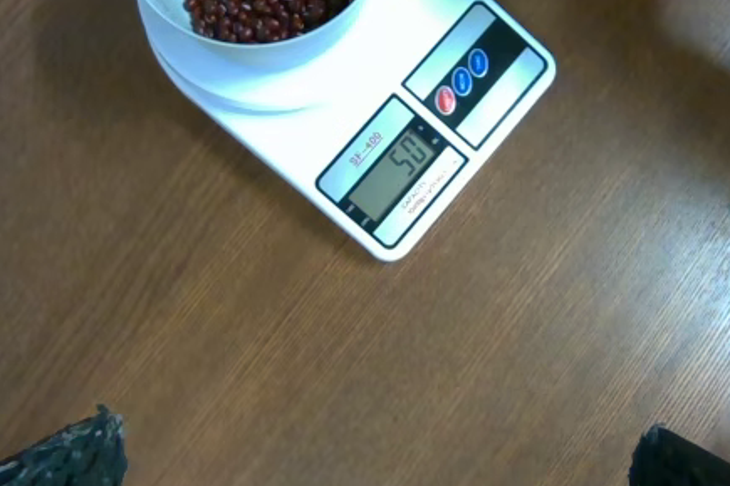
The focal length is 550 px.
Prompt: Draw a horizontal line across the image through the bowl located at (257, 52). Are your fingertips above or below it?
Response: below

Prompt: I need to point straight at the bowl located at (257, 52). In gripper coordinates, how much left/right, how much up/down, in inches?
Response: 2.2 in left and 1.9 in up

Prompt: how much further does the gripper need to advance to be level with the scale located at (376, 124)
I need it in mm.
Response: 228 mm

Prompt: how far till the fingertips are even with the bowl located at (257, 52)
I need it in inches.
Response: 7.3 in

